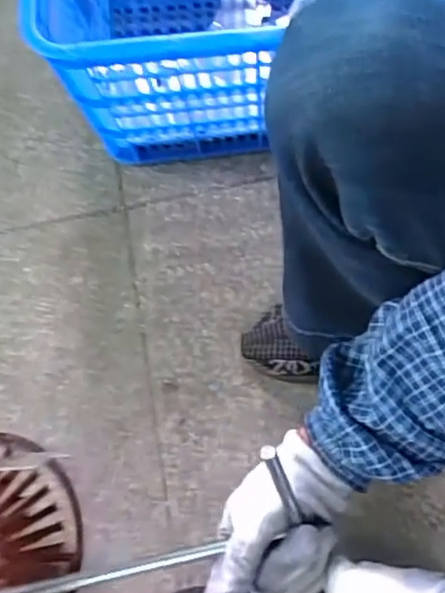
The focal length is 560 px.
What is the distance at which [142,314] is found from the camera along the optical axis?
694 millimetres

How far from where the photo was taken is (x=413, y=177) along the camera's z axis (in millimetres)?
247

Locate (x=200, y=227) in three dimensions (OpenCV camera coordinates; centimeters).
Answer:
(-2.6, -8.8, 70.2)

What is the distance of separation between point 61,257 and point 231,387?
25.7cm

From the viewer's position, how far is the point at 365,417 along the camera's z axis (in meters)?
0.366

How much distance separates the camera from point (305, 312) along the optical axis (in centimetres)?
52.3

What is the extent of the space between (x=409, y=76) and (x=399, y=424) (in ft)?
0.707

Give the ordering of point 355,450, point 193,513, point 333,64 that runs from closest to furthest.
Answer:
1. point 333,64
2. point 355,450
3. point 193,513

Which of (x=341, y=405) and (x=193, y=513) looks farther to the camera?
(x=193, y=513)

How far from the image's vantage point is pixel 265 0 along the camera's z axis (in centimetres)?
74.9

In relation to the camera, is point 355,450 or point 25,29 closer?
point 355,450

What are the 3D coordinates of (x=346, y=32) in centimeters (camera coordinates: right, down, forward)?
(5.5, -11.8, 23.2)

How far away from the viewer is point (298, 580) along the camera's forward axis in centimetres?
41.0

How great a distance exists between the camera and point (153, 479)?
2.176 feet

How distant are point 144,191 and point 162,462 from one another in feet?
1.034

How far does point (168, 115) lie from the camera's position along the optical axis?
0.614 m

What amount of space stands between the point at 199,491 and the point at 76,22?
51.9 centimetres

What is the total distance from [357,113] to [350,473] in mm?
258

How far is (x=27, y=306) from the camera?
703mm

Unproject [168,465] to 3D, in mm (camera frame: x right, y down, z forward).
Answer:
(-54, 177, 665)

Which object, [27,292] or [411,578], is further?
[27,292]

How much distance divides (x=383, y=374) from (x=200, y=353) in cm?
35.4

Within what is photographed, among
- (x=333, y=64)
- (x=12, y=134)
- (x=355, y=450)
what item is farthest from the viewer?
(x=12, y=134)
